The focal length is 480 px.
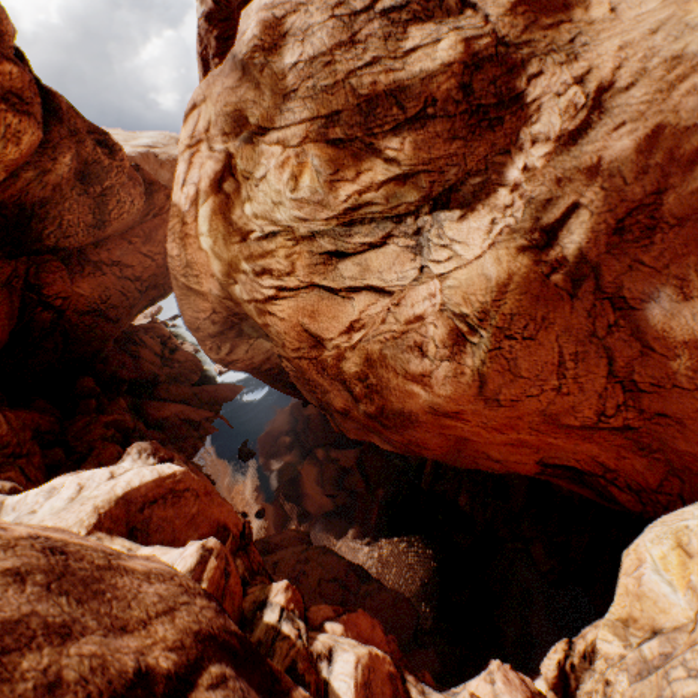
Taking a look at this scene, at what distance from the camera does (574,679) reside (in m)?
13.4

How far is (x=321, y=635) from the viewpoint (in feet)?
40.7

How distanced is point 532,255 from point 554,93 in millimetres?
4920

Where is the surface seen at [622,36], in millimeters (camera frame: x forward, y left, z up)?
(14483, -8113, 9361)

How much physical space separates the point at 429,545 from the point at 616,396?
19514mm

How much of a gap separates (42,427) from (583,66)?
3669 cm

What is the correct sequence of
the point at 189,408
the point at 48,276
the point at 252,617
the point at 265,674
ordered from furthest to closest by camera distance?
the point at 189,408 → the point at 48,276 → the point at 252,617 → the point at 265,674

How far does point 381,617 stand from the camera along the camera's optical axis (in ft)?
71.4

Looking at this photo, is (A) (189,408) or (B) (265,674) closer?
(B) (265,674)

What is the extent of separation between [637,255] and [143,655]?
15.1 meters

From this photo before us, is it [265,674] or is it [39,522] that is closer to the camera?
[265,674]

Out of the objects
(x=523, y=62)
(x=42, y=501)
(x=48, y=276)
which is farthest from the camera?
(x=48, y=276)

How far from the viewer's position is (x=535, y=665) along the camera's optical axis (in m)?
24.3

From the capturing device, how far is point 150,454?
13292mm

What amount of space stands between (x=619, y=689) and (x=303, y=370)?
12.9 metres

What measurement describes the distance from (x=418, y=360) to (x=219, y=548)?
335 inches

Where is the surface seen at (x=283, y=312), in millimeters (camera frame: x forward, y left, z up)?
(18082, 2537, 1427)

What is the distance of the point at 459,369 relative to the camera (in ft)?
50.0

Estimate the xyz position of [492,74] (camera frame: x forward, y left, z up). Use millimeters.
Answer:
(15283, -4542, 8842)

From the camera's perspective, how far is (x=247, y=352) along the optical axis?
23067 mm

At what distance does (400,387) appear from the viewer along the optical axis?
1672 centimetres

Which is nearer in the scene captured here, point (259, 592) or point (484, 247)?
point (259, 592)

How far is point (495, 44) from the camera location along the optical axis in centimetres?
1512
